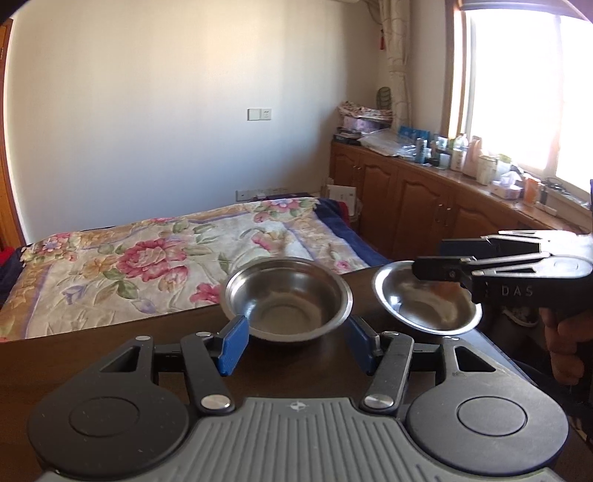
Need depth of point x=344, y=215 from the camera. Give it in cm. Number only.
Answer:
129.2
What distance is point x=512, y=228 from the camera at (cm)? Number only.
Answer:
88.4
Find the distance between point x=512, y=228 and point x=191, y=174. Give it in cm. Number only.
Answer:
189.3
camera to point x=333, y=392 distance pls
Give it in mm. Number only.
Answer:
222
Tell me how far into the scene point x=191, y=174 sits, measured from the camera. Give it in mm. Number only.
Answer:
1741
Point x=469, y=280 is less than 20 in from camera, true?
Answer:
yes
